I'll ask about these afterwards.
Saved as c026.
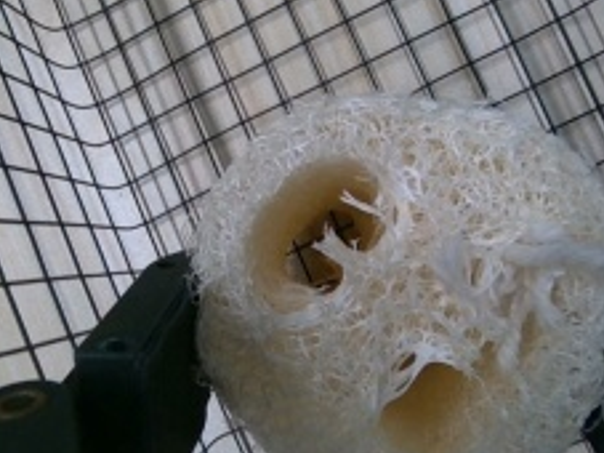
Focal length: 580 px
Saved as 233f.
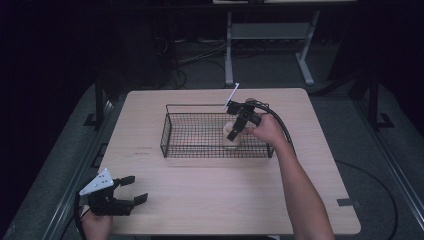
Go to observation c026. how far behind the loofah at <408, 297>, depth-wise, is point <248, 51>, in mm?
95 mm
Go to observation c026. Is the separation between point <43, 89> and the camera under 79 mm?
No
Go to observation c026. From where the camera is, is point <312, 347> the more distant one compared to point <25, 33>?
No
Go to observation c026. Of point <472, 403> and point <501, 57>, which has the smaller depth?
Point <472, 403>
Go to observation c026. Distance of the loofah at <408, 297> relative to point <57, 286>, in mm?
136 mm
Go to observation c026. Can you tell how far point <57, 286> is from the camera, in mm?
179 mm
